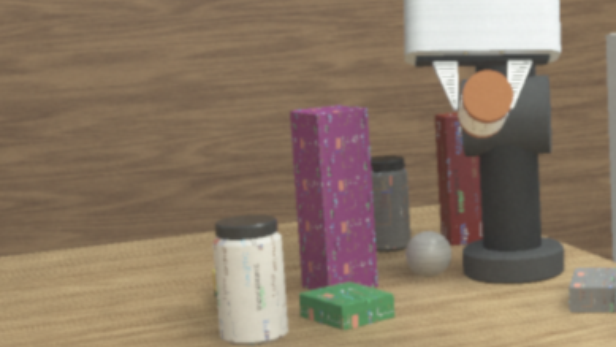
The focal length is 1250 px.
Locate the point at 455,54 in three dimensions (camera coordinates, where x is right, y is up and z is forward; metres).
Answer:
(0.141, 0.114, 1.189)

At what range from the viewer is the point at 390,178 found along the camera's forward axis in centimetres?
168.3

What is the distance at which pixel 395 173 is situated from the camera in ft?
5.54

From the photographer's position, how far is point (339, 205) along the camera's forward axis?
1.48 meters

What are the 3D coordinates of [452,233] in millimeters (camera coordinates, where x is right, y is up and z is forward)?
(198, -83, 1711)

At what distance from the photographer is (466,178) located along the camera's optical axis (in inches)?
67.23

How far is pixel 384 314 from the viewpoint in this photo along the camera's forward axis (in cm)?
135.8

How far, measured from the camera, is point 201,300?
1.51 metres

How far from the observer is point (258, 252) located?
4.199ft

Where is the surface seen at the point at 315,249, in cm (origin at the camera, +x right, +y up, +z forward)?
(1.0, -9.1, 149.4)

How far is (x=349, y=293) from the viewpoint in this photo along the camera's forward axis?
1.37m

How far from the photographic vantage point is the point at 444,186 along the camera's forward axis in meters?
1.72
